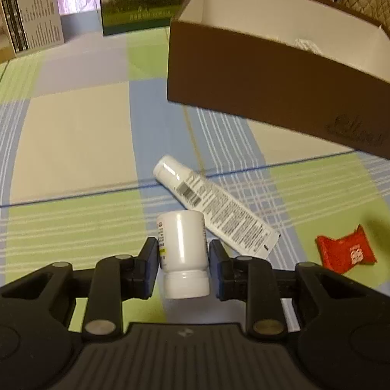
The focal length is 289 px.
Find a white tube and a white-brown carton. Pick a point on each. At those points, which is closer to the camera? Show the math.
White tube: at (216, 210), depth ≈ 27.6 cm
White-brown carton: at (8, 19), depth ≈ 34.6 cm
Comparison: 27.6 < 34.6
Closer to the camera: white tube
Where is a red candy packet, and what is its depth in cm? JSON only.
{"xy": [345, 251], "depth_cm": 24.6}
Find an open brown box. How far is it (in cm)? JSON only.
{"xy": [293, 92], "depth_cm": 30.8}
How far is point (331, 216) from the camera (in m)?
0.291
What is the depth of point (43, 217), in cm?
26.5
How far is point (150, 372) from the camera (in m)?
0.047
